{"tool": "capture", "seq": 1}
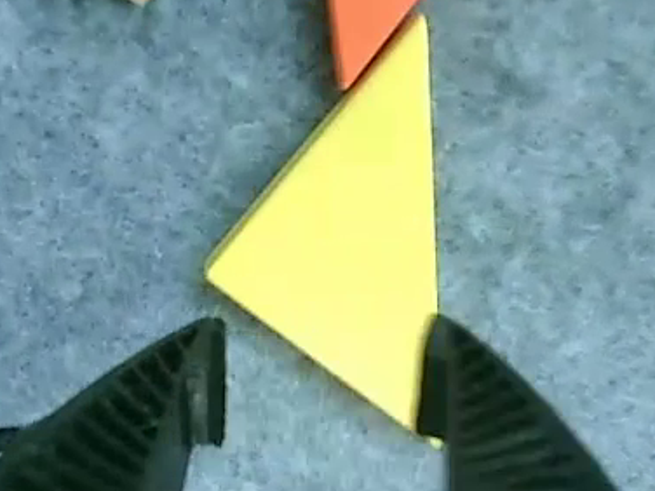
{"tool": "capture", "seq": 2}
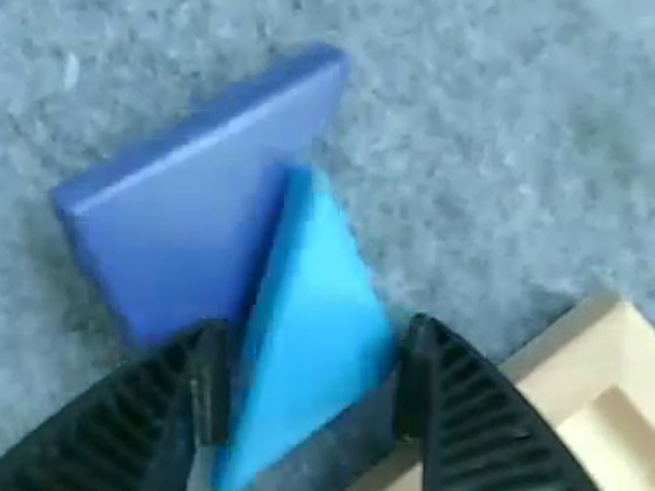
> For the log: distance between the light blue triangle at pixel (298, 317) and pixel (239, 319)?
approx 1.1 centimeters
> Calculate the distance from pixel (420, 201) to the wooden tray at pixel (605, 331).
The distance is about 3.3 centimeters.
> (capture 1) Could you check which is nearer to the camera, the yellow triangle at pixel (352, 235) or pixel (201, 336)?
Pixel (201, 336), by the look of it.
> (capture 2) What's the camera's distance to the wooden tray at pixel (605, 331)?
Maybe 11.9 centimeters.
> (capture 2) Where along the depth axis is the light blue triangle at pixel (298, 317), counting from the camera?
11.3 centimeters, roughly.
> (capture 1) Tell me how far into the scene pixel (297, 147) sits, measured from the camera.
Approximately 16.2 centimeters.
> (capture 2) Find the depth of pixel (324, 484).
About 13.1 centimeters.
